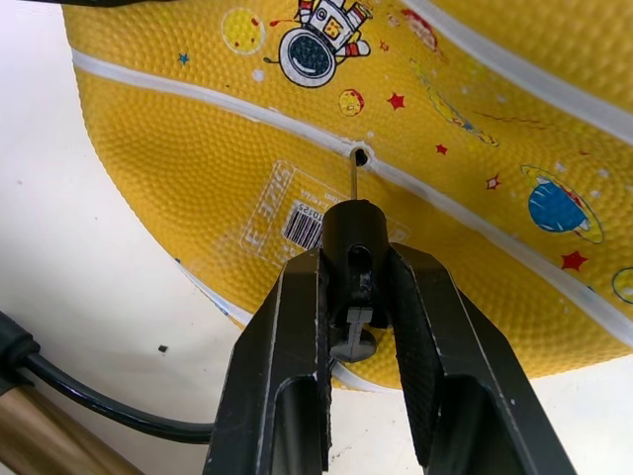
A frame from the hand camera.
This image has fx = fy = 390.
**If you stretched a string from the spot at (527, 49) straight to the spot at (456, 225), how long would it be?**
5.2 centimeters

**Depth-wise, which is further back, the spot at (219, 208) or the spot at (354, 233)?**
The spot at (219, 208)

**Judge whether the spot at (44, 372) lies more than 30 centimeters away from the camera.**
No

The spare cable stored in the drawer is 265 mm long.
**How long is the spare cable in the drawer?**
265 mm

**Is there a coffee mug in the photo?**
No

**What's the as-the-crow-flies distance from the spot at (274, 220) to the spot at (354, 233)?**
3.9 centimeters

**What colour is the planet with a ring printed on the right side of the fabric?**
Blue

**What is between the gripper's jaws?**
A black cylindrical piece with a thin metal pin

